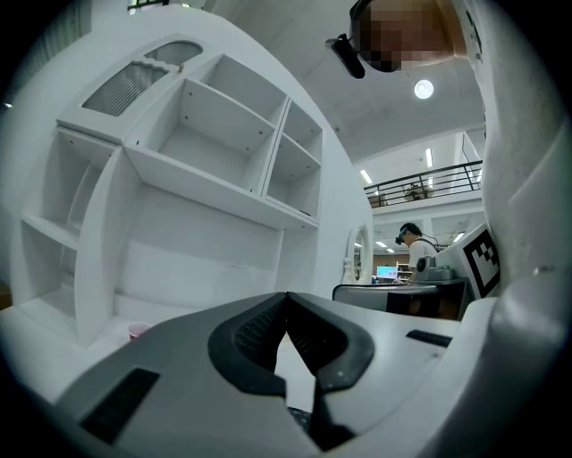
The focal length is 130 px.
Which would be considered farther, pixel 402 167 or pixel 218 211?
pixel 402 167

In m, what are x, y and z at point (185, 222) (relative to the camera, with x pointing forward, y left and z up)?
(0.552, 0.464, 0.025)

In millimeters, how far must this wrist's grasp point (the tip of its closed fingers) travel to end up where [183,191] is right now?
623

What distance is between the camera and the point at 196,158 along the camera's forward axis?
58.0 centimetres

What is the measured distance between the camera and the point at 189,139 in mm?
553

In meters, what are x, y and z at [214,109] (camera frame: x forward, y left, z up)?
(0.458, 0.317, 0.542)

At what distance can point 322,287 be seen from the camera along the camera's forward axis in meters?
1.073

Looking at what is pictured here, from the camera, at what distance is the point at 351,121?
3375 mm

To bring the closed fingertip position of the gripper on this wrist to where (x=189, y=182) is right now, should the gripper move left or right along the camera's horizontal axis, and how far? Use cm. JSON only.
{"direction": "left", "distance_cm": 34.0}

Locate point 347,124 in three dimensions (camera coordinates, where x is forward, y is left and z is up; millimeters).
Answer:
(3523, -2062, 3359)

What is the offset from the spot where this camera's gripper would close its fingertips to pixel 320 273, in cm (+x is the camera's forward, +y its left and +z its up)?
(95.7, -29.5, -32.8)

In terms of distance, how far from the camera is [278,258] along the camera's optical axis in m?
0.839

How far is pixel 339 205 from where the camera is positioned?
4.597ft

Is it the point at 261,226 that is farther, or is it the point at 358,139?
the point at 358,139

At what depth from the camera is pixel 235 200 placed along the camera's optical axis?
515 mm

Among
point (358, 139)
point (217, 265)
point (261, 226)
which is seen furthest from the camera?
point (358, 139)

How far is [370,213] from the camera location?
2203 millimetres

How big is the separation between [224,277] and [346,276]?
4.021ft

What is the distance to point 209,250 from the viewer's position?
60.6 cm

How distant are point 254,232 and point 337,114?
4.742m

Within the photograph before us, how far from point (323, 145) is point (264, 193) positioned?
2.048 feet

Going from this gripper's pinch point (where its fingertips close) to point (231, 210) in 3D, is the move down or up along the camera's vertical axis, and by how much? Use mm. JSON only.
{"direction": "up", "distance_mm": 139}

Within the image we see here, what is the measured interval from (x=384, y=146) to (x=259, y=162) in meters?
4.674

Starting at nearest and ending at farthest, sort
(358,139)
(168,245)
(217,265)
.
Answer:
(168,245), (217,265), (358,139)

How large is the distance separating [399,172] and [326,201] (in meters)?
4.692

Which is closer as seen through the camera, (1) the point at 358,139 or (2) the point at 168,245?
(2) the point at 168,245

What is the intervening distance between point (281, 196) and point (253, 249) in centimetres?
40.4
